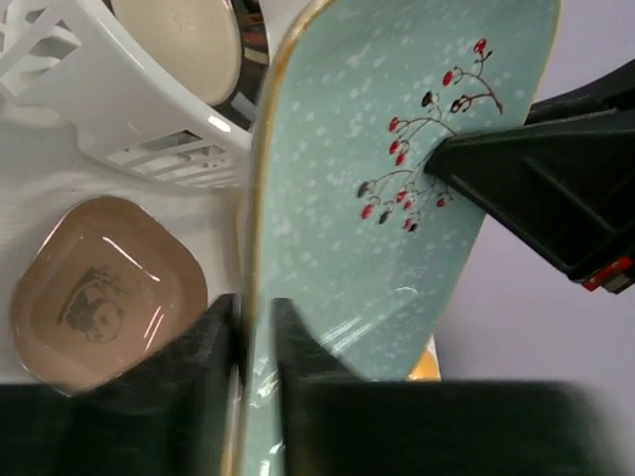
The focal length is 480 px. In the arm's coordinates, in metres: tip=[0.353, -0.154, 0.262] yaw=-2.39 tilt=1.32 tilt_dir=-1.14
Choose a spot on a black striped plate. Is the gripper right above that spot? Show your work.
Black striped plate: at (171, 11)
Spot straight below the gripper: (254, 307)
Offset right in the image ≈ 0.091 m (as if seen from straight overhead; perspective puts the point's pixel left of the landing spot)
Offset up in the image ≈ 0.290 m
Image right, in the arm's axes = (cos(yaw), sin(yaw)) = (cos(-2.39), sin(-2.39)) = (-0.731, -0.683)
Image up, in the arm's axes = (-sin(yaw), cos(yaw)) = (0.683, -0.731)
Move = offset right × image right + offset up × image up = 0.091 × (-0.731, -0.683) + 0.290 × (0.683, -0.731) = (0.132, -0.274) m
New position = tip + move = (0.353, -0.154) + (0.132, -0.274) = (0.485, -0.428) m
Distance to move = √(0.132² + (-0.274)²) = 0.304 m
Lined up (within 0.02 m)? 0.304 ≥ 0.02, so no
